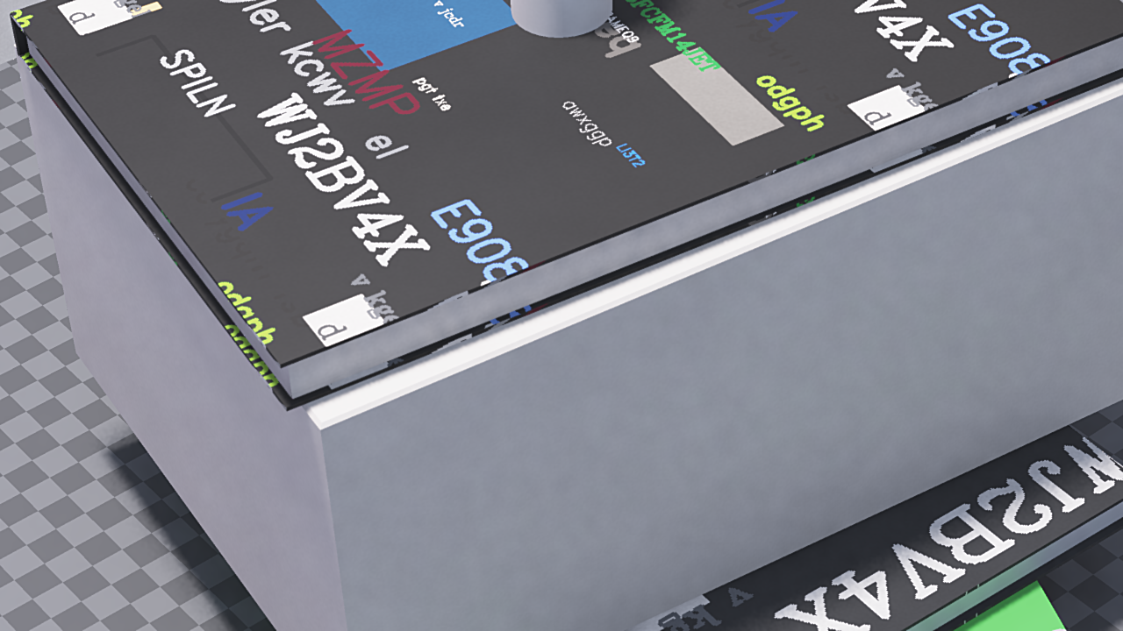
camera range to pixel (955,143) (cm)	61
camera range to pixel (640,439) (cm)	60
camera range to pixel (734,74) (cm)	61
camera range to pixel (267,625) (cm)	69
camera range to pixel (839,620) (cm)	63
